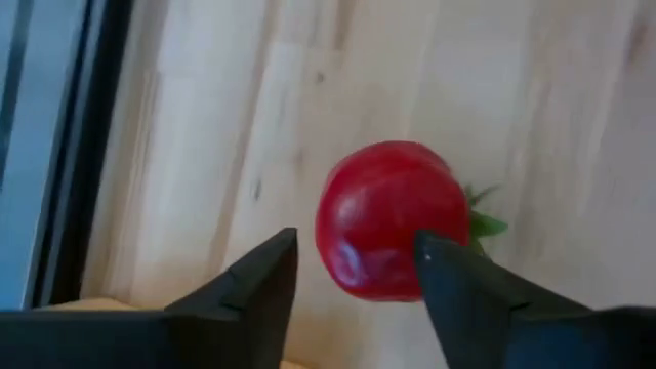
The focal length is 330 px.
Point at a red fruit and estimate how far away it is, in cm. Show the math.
Position in the image: (393, 195)
Edge pixels: (392, 141), (392, 299)
Apparent size = 299 - 141 = 158 px
Physical size ~ 5.9 cm
Distance from the camera = focal length * physical size / apparent size = 330 * 5.9 / 158 = 12.3 cm
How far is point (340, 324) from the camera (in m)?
0.18
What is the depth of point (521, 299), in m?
0.06
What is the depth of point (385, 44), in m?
0.18
